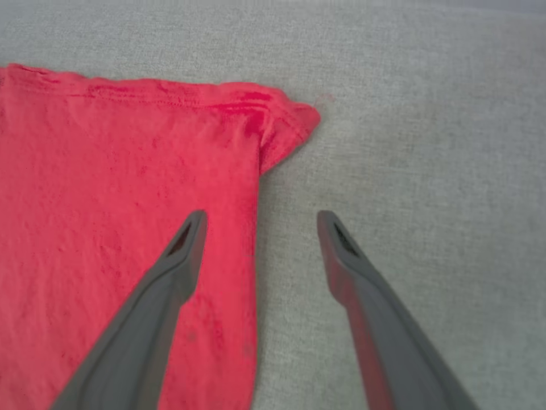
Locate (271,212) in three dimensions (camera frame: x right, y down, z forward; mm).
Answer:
(-2, 5, 173)

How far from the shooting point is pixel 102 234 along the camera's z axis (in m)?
0.183

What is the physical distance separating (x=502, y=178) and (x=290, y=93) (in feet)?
0.442

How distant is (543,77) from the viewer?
16.6 centimetres

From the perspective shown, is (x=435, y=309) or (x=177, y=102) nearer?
(x=435, y=309)

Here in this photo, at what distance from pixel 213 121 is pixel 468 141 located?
15.6 centimetres

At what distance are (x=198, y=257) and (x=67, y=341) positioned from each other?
0.166 m

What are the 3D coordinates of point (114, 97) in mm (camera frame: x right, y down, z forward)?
(-116, -78, 192)

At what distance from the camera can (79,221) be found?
0.612 ft

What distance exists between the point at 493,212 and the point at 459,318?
0.208ft

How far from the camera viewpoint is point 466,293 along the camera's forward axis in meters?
0.160

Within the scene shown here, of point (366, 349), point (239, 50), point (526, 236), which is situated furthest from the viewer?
point (239, 50)

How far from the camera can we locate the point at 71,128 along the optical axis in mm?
194

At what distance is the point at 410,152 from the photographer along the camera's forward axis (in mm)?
168

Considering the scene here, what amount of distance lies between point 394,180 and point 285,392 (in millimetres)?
144

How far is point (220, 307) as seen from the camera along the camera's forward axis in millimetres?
174

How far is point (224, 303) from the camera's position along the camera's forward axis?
17.3 centimetres

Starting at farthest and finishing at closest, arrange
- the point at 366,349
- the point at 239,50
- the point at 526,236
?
the point at 239,50 → the point at 526,236 → the point at 366,349

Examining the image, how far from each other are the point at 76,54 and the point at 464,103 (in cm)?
27.9

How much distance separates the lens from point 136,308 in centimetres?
6.7

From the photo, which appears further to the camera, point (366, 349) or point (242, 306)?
point (242, 306)

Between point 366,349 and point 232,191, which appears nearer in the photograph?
point 366,349

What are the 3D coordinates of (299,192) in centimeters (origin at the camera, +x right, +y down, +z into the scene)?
(1.6, -0.8, 17.2)
